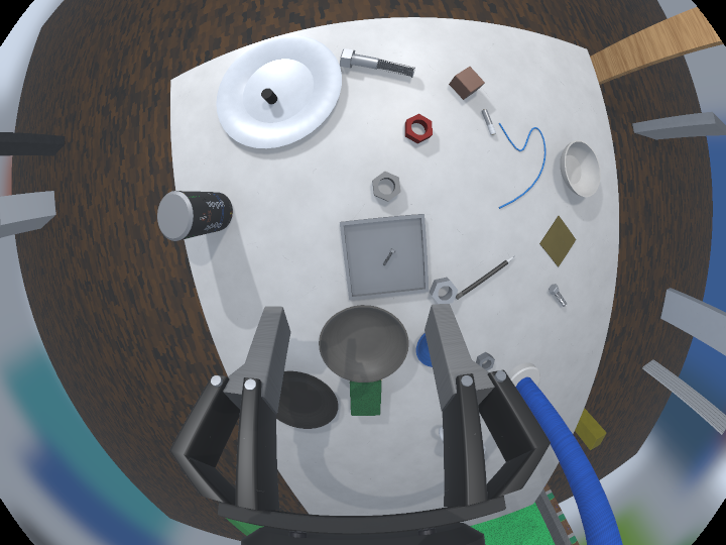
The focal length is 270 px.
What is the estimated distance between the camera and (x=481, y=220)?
1.306 feet

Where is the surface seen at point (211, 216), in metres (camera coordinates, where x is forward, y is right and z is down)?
(0.326, -0.213, -0.079)

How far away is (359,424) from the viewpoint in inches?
19.77

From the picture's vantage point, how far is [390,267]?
0.415 metres

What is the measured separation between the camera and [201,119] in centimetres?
35.2

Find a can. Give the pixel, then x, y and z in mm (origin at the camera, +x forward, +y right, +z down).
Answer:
(193, 214), at (280, -213, -73)

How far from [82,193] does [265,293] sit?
87.57 inches

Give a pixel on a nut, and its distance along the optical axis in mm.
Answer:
[389,177], 364 mm

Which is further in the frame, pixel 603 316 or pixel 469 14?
pixel 469 14

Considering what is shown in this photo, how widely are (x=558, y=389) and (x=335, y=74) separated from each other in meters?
0.813

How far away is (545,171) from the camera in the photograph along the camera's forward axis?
1.225 ft

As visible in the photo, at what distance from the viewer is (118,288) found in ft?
4.384

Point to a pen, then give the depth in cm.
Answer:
(483, 279), 41.4 cm

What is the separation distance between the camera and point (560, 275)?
42.0 cm

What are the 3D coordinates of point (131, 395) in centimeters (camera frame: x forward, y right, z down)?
(159.5, -212.4, 112.4)

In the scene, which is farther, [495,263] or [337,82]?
[495,263]

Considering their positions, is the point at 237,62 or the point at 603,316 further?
the point at 603,316

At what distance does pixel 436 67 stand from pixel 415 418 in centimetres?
66.6

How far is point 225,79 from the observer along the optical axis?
0.322m

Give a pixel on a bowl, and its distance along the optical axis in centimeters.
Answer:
[363, 343], 44.7 centimeters

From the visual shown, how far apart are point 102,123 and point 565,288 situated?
2.628 metres

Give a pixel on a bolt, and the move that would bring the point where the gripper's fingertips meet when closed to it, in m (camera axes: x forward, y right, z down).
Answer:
(391, 251), offset (0.272, 0.046, -0.055)
